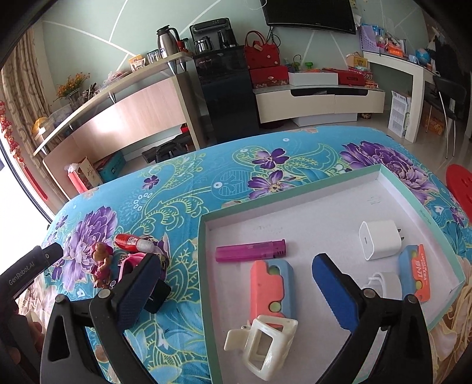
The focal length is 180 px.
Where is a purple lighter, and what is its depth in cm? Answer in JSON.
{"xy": [269, 250], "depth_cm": 19.0}
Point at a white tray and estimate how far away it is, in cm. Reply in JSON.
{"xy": [320, 216], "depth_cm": 21.5}
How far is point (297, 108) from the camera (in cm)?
115.3
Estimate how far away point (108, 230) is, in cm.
28.9
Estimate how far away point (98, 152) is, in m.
1.288
